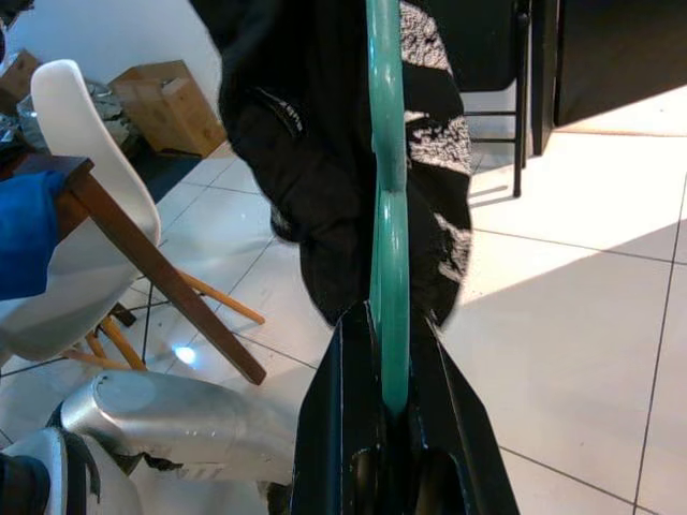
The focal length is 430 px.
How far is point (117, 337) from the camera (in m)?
1.025
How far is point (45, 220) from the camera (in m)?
0.610
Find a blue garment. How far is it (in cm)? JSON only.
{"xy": [27, 208], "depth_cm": 60.1}
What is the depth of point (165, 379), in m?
0.443
